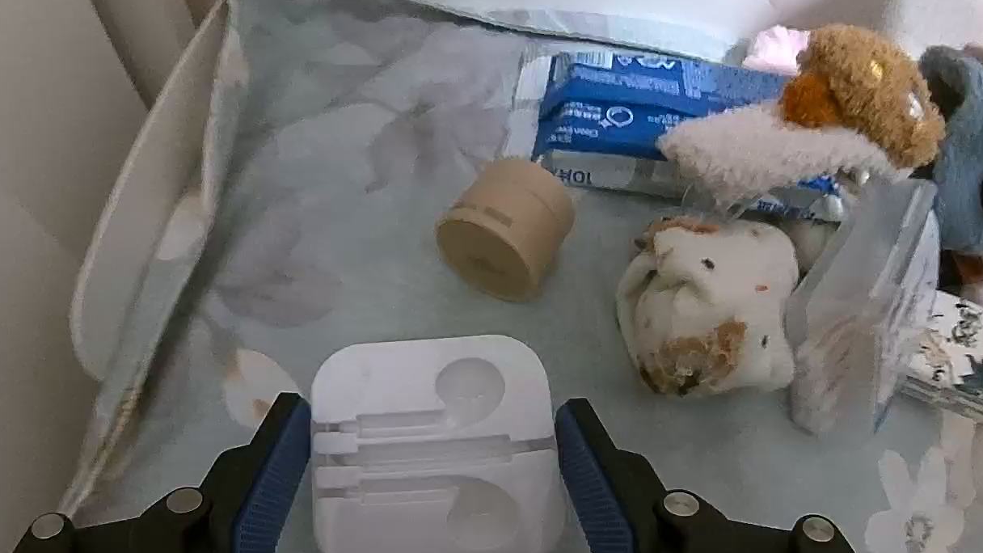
1. Could you check if the white wadded cloth at (710,303) is to the left or right of the white square earphone case at (435,457) in this image?
(A) right
(B) left
A
2. Is the blue tissue pack to the left or right of the white square earphone case at (435,457) in the image?
(A) left
(B) right
B
3. vertically in the picture, does the white wadded cloth at (710,303) go down or up to reach the white square earphone case at (435,457)?
(A) down
(B) up
A
